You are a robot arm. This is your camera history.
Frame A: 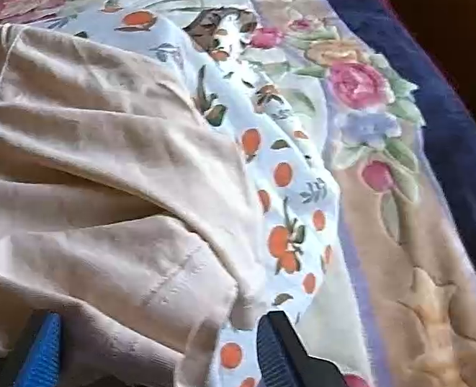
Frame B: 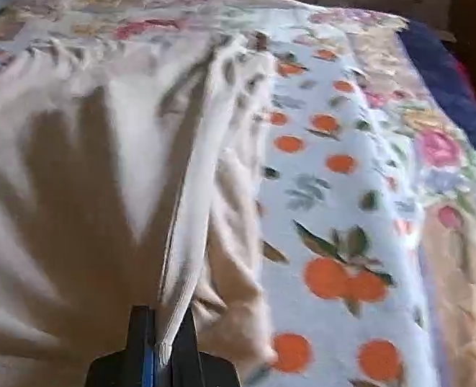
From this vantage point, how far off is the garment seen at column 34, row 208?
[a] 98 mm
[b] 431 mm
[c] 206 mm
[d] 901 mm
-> c
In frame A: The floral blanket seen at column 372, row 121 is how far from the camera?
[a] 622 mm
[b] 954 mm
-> a
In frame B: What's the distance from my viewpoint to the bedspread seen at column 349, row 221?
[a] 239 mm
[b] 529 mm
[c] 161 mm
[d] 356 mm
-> a
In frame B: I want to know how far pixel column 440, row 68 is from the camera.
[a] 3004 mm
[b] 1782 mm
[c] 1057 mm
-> c
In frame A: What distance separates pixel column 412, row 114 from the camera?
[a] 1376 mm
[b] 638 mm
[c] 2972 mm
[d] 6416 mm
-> b
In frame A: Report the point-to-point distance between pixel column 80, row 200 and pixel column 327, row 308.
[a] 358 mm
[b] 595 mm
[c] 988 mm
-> a
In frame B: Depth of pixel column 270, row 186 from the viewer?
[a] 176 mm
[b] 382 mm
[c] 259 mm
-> c
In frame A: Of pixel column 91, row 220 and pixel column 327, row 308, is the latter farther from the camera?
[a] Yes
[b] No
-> a
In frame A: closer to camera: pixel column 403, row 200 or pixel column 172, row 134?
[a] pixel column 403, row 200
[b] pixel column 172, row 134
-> b
